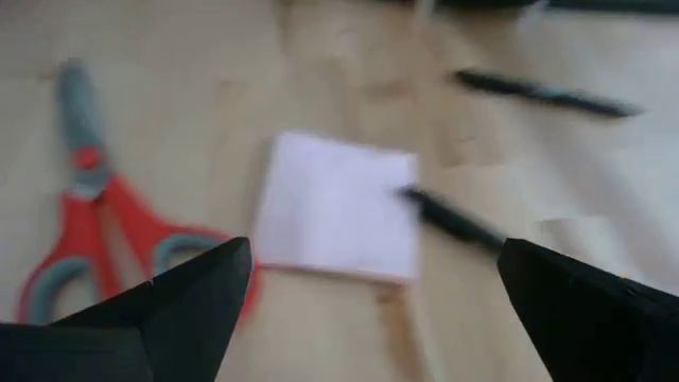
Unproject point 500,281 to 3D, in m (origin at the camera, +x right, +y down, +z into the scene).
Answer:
(0.075, 0.044, 0.167)

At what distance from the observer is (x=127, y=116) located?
0.604 feet

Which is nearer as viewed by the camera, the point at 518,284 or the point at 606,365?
the point at 606,365

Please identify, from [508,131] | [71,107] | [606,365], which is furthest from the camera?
[508,131]

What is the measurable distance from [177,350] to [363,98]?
0.604 ft

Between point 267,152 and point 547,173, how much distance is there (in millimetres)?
170

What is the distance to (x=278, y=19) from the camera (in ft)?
0.83

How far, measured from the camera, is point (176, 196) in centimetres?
16.3

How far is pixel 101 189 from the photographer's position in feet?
0.49

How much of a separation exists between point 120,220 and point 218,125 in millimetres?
72

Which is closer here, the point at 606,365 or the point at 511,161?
the point at 606,365

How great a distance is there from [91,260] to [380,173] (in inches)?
5.21

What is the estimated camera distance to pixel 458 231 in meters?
0.17

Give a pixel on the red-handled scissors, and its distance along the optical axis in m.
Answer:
[94, 212], 0.145 m

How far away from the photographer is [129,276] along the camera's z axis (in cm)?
13.8

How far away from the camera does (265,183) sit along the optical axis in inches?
6.65

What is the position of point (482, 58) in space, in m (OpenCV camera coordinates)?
(0.106, -0.103, 0.268)

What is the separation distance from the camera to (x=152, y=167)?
17.0 centimetres
